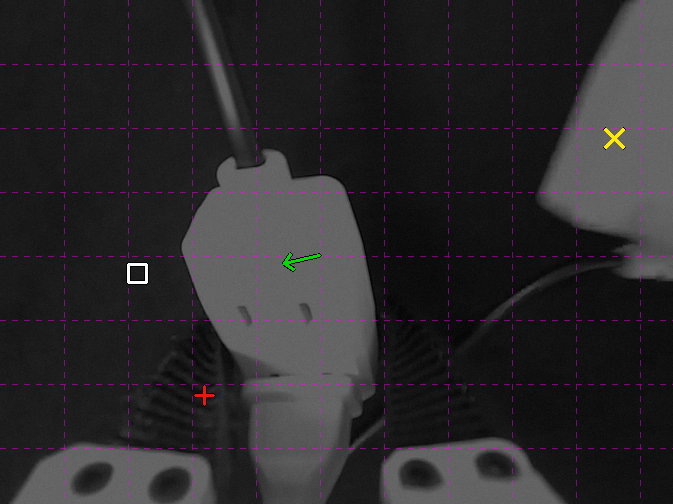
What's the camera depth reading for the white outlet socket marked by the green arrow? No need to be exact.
4 inches

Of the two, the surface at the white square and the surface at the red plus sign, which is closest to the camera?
the surface at the red plus sign

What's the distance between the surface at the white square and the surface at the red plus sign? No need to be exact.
2 inches

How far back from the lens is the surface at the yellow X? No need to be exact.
4 inches

